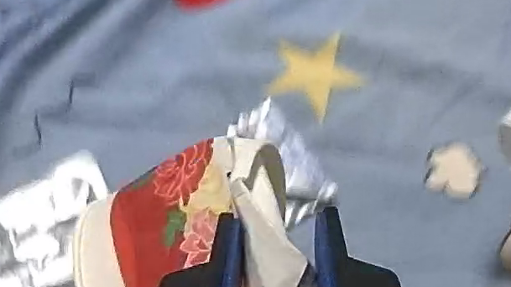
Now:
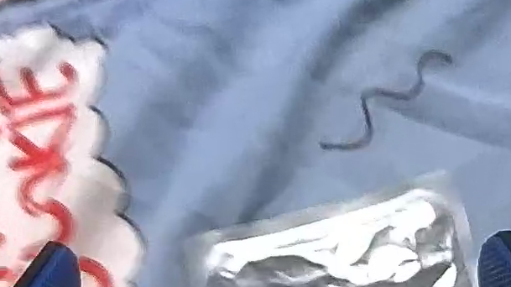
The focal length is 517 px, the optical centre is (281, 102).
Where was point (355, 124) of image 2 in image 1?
[30, 135]
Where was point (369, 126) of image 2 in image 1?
[39, 135]
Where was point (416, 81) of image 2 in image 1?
[68, 100]
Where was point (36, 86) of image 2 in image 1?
out of view
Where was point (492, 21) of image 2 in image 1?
[126, 46]
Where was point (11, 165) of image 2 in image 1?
out of view
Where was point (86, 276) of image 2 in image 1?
out of view
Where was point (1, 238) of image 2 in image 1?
out of view
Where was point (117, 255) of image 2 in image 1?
out of view
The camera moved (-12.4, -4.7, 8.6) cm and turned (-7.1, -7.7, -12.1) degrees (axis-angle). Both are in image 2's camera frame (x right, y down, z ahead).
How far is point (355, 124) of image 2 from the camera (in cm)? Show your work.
Same point in image 1: (30, 135)
Lens distortion: too large to triangulate
Depth ≈ 18.3 cm
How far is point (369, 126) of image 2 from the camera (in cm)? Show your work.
Same point in image 1: (39, 135)
Lens distortion: too large to triangulate
Depth ≈ 18.3 cm
